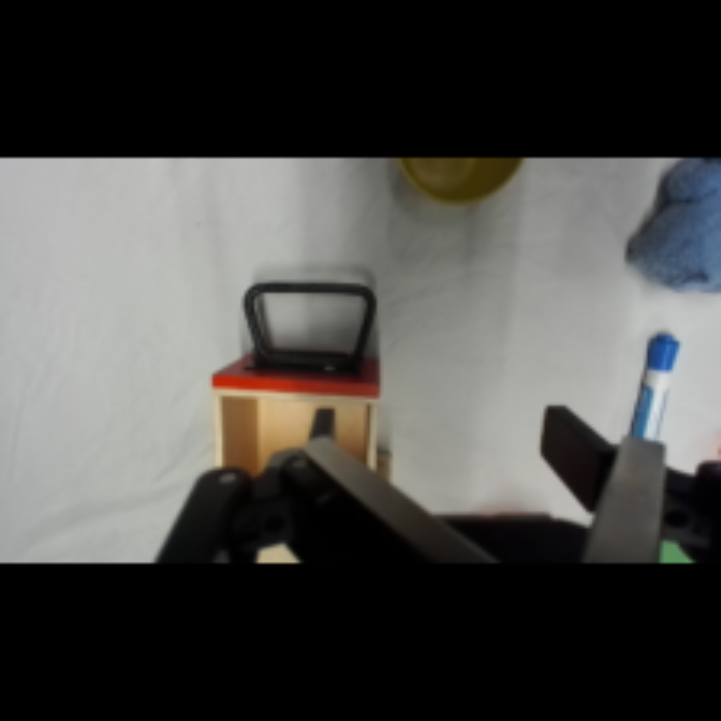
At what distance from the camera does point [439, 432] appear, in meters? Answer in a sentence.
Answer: The estimated depth of point [439, 432] from the camera is 0.373 meters.
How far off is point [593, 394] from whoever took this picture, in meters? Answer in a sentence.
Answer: Point [593, 394] has a depth from the camera of 0.356 meters.
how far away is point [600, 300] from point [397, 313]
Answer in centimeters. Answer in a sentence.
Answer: Point [600, 300] lies at a distance from point [397, 313] of about 17.2 centimeters.
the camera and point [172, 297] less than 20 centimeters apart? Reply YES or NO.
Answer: NO
